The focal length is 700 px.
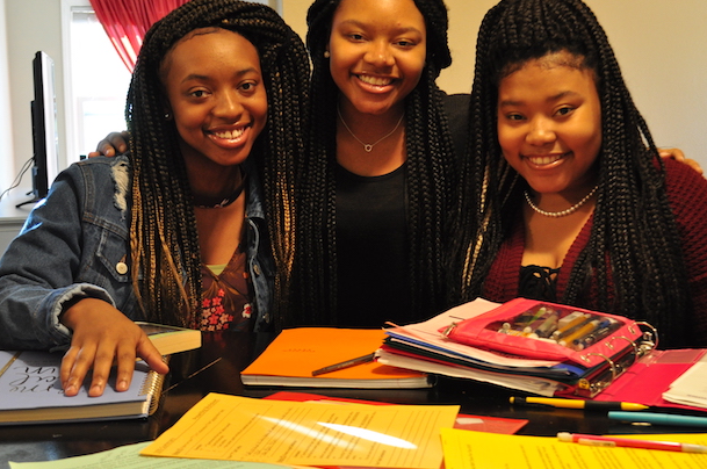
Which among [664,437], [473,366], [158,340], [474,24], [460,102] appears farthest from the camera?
[474,24]

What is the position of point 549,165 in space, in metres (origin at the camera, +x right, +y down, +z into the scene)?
(0.36, -0.13, 1.27)

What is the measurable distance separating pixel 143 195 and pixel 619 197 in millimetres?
969

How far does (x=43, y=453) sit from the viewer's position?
0.79m

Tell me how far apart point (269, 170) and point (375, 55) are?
36 centimetres

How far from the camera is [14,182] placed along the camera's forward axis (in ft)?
19.6

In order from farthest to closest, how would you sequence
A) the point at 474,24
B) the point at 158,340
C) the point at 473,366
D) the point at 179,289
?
the point at 474,24 → the point at 179,289 → the point at 158,340 → the point at 473,366

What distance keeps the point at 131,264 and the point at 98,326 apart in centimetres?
43

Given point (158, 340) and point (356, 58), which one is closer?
point (158, 340)

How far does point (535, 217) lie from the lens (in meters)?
1.40

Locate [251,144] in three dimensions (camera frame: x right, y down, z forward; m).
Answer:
(-0.23, -0.20, 1.56)

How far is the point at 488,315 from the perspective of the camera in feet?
3.42

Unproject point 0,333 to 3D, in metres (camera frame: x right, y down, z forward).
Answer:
(-0.58, 0.16, 1.16)

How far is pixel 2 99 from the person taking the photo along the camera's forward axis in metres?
5.73

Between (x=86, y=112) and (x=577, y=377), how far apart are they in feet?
21.5

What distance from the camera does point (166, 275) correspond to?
1.47 metres

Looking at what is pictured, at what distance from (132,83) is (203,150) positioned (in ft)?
0.79

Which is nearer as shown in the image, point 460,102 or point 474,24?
point 460,102

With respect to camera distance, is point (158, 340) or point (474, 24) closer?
point (158, 340)

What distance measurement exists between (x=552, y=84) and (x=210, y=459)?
2.80 ft

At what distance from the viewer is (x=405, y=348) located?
38.9 inches

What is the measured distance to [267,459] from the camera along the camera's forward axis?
0.72 metres

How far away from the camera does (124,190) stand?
151 cm
